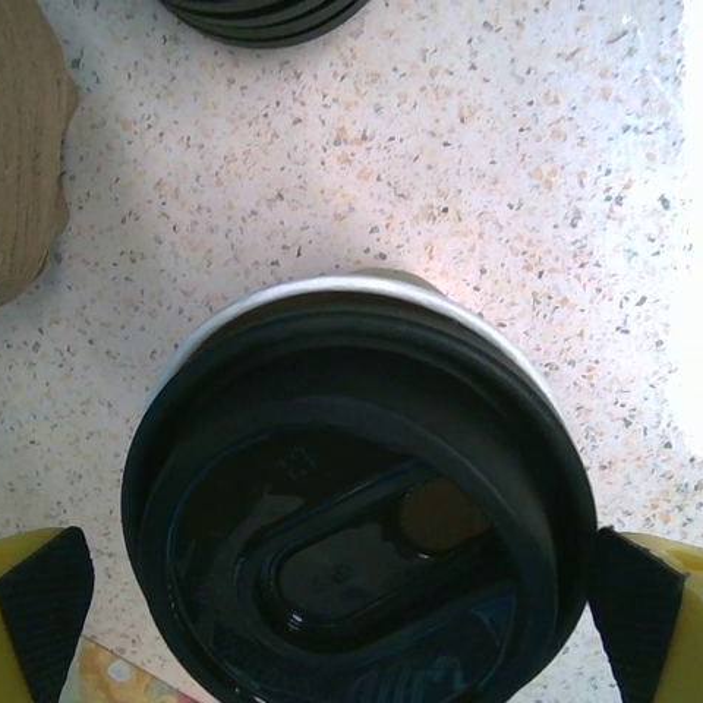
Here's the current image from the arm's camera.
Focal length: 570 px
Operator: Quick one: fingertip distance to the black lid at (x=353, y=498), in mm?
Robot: 12
